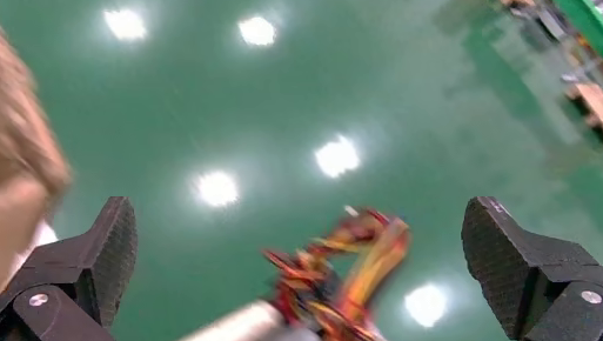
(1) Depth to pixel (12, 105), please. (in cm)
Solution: 26.5cm
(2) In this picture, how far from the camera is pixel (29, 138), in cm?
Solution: 26.3cm
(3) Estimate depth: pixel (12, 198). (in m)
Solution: 0.237m
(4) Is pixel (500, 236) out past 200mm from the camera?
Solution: No
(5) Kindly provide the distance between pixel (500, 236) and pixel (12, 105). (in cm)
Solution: 25.1cm
